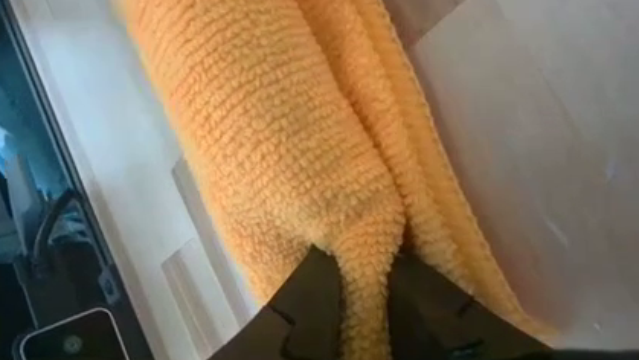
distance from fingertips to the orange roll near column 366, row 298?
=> about 2.0 cm
